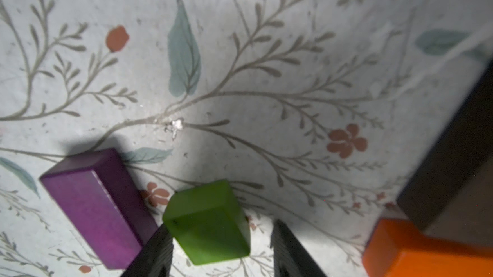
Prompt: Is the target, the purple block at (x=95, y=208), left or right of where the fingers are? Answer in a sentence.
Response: To grasp the purple block at (x=95, y=208), the jaws have to slide left.

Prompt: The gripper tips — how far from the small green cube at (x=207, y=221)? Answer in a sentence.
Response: The distance from the fingertips to the small green cube at (x=207, y=221) is 22 millimetres.

